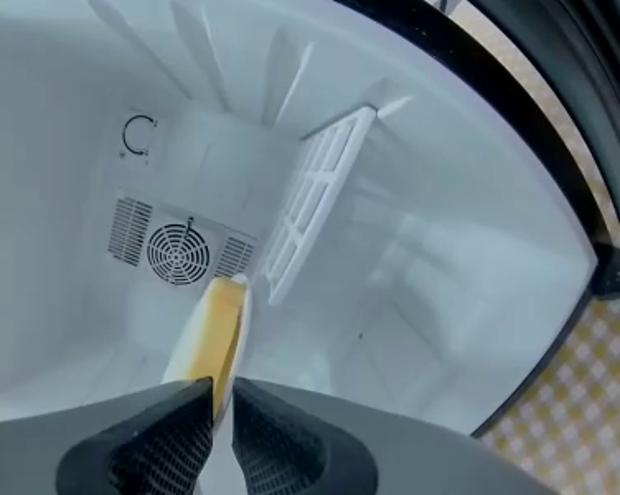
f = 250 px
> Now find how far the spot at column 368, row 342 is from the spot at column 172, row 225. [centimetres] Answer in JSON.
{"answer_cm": 27.2}
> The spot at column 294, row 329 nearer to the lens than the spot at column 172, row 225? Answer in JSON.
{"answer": false}
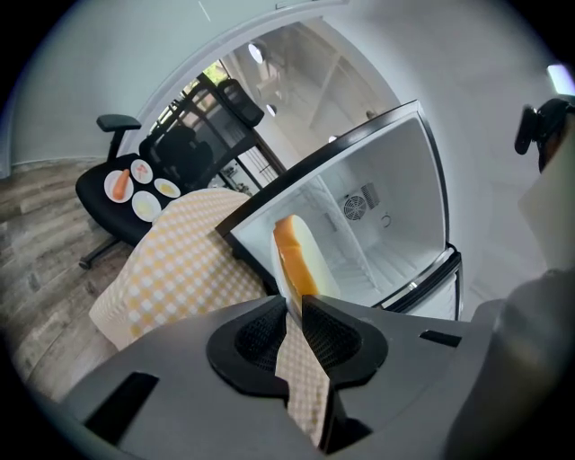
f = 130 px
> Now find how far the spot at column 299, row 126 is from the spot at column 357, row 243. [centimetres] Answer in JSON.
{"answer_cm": 418.3}
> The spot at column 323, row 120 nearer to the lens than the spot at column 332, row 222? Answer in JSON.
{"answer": false}
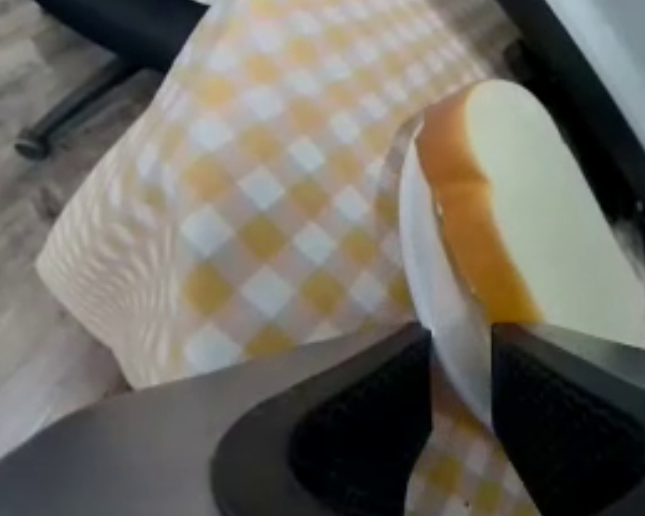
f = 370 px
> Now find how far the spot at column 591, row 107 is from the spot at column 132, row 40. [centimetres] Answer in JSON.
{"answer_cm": 48.8}
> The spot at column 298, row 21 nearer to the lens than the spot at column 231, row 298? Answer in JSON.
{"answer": false}
